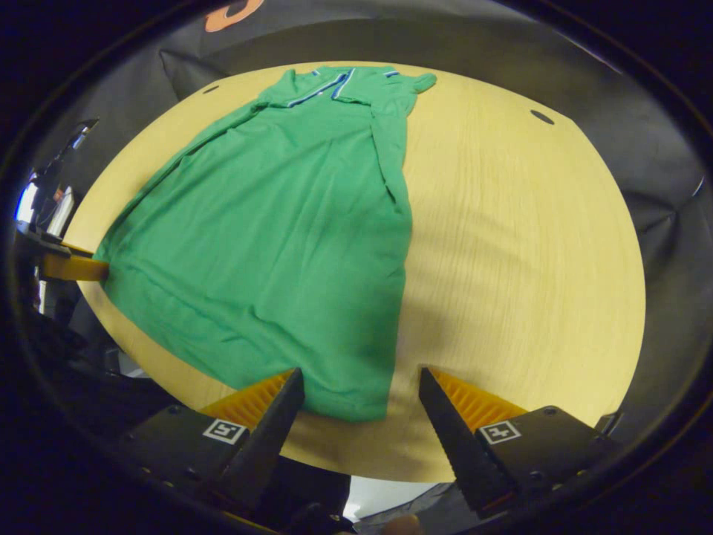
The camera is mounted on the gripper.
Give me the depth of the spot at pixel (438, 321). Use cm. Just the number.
14.5
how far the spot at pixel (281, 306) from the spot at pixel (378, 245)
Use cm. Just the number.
8.1
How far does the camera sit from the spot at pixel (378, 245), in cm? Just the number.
16.5
